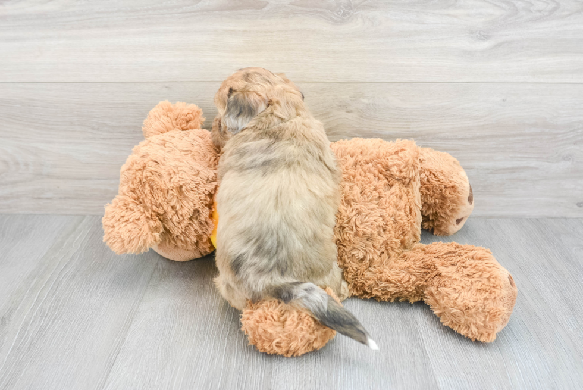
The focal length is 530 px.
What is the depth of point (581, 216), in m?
0.740
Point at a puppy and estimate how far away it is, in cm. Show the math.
Pixel: (278, 201)
Opposite edges: (249, 68), (318, 320)
Span in the image = sqrt((318 - 249)^2 + (320 - 68)^2) = 261 px
True span: about 26.2 cm
Distance from the camera = focal length * true span / span in the image = 530 * 26.2 / 261 = 53.2 cm
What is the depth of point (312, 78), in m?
0.645
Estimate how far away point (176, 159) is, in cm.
59.2
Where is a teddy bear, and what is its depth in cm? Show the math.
Pixel: (361, 229)
Opposite edges: (120, 181), (510, 274)
Span in the image = sqrt((510 - 120)^2 + (274 - 181)^2) = 401 px
True span: about 44.4 cm
Distance from the camera = focal length * true span / span in the image = 530 * 44.4 / 401 = 58.7 cm
